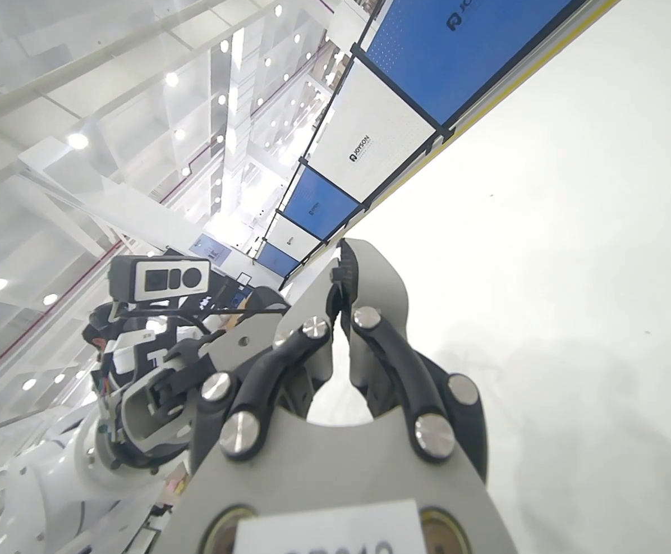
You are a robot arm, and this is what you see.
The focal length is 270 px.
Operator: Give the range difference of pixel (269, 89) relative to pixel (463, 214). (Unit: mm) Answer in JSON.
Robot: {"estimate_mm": 6241}
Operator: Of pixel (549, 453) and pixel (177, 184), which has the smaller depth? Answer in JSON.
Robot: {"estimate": "pixel (549, 453)"}
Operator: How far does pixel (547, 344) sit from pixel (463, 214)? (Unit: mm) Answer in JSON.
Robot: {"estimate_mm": 187}
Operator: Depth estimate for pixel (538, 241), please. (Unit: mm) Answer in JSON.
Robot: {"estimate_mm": 189}
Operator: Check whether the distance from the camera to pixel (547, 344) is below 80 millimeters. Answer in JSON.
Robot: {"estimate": false}
